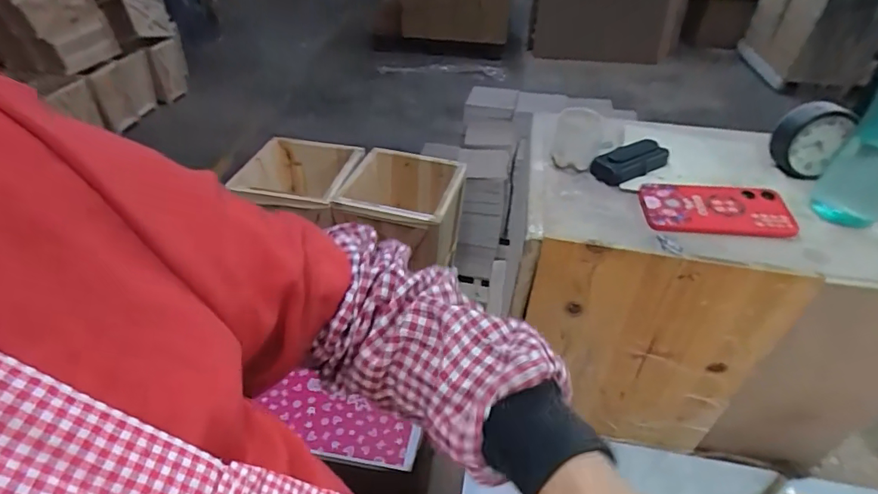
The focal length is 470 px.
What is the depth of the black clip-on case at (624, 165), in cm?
62.9
